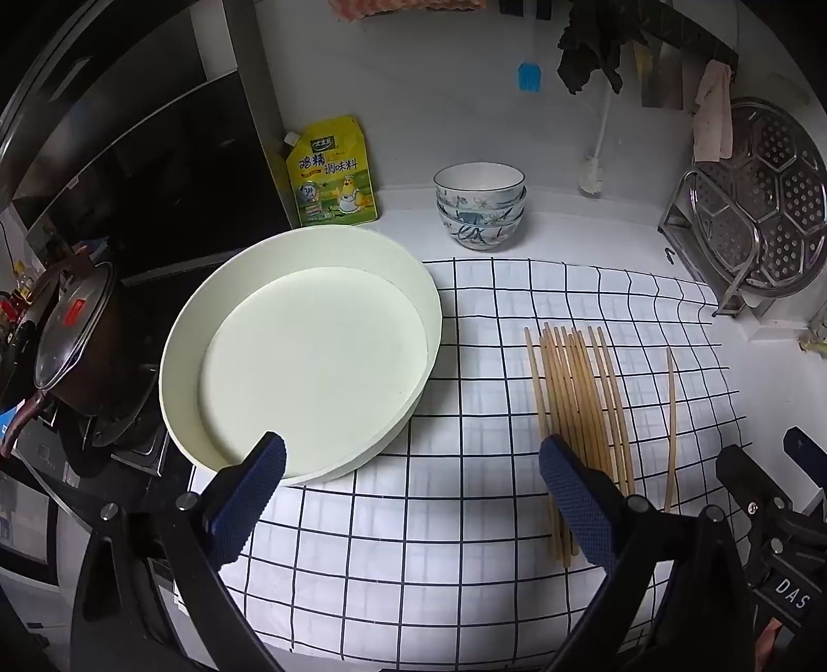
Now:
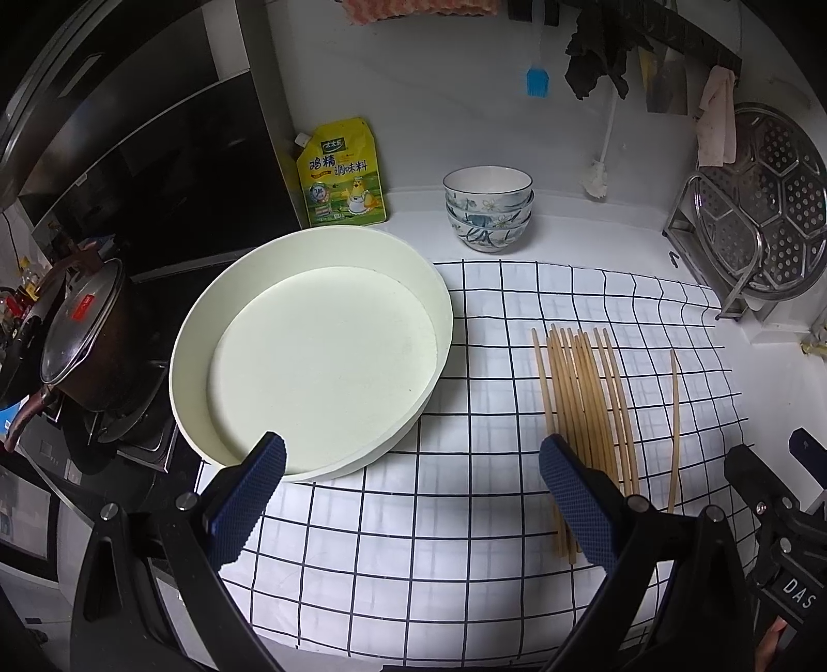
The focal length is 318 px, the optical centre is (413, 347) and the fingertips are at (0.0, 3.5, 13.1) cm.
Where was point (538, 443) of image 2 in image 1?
[534, 444]
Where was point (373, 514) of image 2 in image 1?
[364, 518]
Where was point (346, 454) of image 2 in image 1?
[337, 457]
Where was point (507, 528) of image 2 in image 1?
[500, 531]
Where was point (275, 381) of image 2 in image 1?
[265, 384]
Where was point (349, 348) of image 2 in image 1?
[339, 349]
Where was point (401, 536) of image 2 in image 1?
[393, 539]
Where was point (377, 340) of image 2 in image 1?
[366, 341]
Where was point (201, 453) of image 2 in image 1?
[190, 458]
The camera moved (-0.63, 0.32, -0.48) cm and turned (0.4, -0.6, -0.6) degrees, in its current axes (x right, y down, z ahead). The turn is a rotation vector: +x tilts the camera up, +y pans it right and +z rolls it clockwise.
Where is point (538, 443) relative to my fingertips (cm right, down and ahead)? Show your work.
Match in image 1: (534, 444)
Lens distortion: small
Corrected for the turn = (534, 444) rotated by (-0.4, 0.6, 0.6) degrees = (537, 448)
Disparity in y = 448 - 443 = 5 px, too small to triangulate
Depth: about 27.5 cm
Right of the camera: about 11.8 cm
Down from the camera: about 9.1 cm
From the fingertips = (right, down, depth) - fingertips = (11.8, 9.1, 27.5) - (0.0, 3.5, 13.1) = (11.8, 5.6, 14.4) cm
Between the fingers? no
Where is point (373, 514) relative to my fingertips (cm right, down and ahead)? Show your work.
Match in image 1: (364, 518)
Lens distortion: too large to triangulate
Depth: about 24.9 cm
Right of the camera: about -3.5 cm
Down from the camera: about 14.6 cm
From the fingertips = (right, down, depth) - fingertips = (-3.5, 14.6, 24.9) - (0.0, 3.5, 13.1) = (-3.5, 11.1, 11.8) cm
Between the fingers? no
